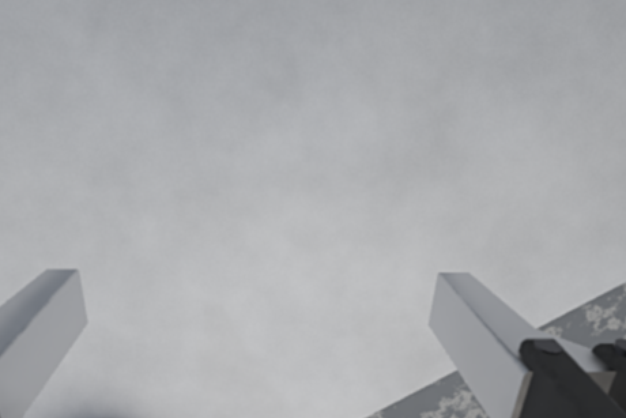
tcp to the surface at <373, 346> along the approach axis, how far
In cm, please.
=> approx. 9.0 centimetres
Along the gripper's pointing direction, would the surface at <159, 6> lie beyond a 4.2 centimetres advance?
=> yes
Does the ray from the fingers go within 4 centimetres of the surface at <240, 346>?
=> no
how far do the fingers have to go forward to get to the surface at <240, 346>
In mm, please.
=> approx. 89 millimetres
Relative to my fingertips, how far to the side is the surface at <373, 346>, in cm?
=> right 5.9 centimetres
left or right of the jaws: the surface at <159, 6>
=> left
